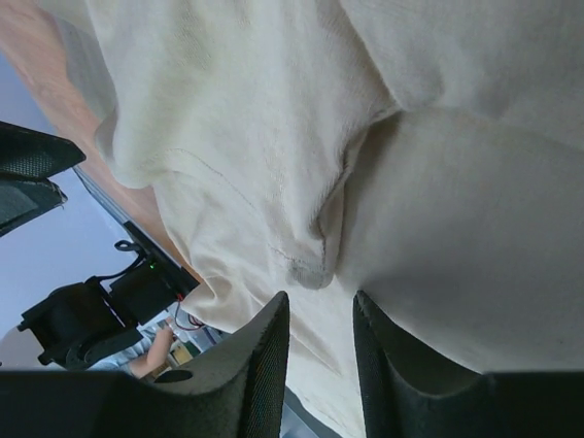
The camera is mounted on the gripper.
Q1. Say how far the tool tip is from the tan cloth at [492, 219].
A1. 7.8 centimetres

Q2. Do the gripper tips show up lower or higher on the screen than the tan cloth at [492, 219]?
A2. lower

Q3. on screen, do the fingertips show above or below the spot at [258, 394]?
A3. above

